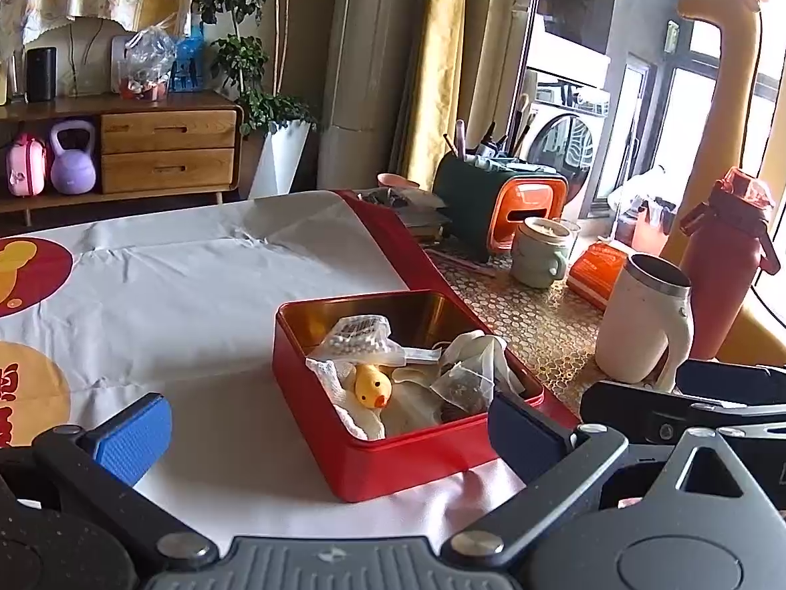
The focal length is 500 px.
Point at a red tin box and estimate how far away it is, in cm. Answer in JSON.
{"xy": [359, 470], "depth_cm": 31.2}
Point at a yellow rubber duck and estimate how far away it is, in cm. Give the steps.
Position in the image: (370, 382)
Edges: (371, 409), (375, 365)
Apparent size = √((375 − 371)² + (409 − 365)²) = 44 px
Physical size ≈ 3.3 cm
Distance from the camera = focal length × physical size / apparent size = 500 × 3.3 / 44 = 37.5 cm
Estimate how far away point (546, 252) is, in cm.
63.7
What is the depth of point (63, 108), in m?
1.494
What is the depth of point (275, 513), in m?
0.313
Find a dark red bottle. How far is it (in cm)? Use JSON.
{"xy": [730, 244], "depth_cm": 42.3}
